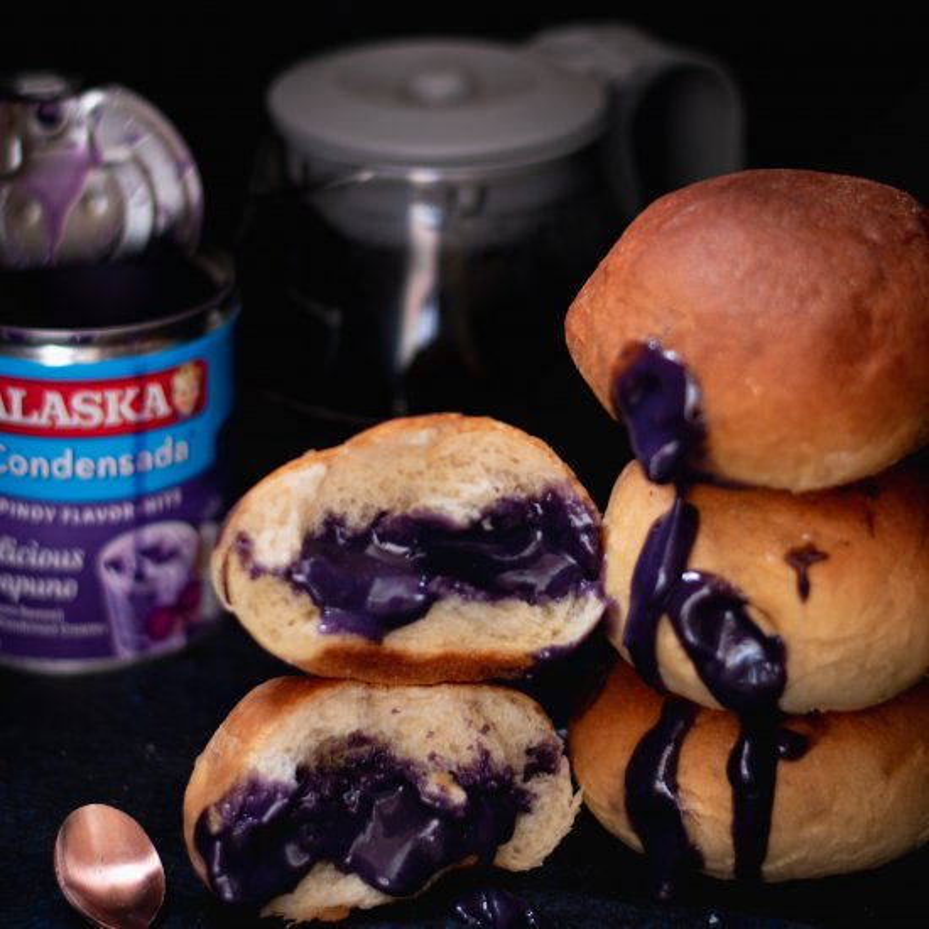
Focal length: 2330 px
Along the camera's viewing axis, the teapot lid near (436, 107) is 675 mm out.
Of the two, the teapot handle and the shiny bun crust near (404, 488), the farther is the teapot handle.
The camera sees pixel (630, 522) at a depth of 559 mm.
Checking pixel (762, 303) against pixel (350, 333), the one with less depth is pixel (762, 303).
Seen from the camera, pixel (379, 191) lies at a depth of 663 mm.
The distance of the teapot lid near (436, 107) from the shiny bun crust near (404, 488) is about 150 mm.
